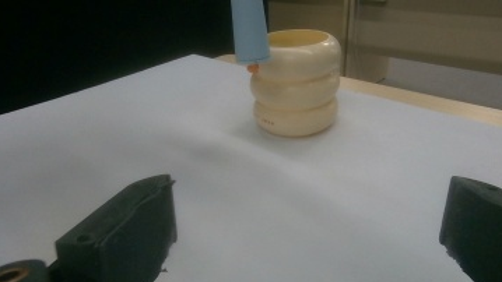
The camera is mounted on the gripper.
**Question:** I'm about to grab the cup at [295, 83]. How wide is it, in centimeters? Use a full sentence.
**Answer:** The cup at [295, 83] is roughly 9.7 centimeters across.

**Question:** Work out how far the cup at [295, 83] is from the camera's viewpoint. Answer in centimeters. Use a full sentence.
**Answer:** From the viewpoint of this photo, the cup at [295, 83] is 30.9 centimeters away.

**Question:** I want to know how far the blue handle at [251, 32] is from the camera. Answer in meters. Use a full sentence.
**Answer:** The blue handle at [251, 32] has a depth from the camera of 0.251 meters.

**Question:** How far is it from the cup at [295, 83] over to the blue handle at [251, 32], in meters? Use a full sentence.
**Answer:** The 3D distance between the cup at [295, 83] and the blue handle at [251, 32] comes to 0.075 meters.

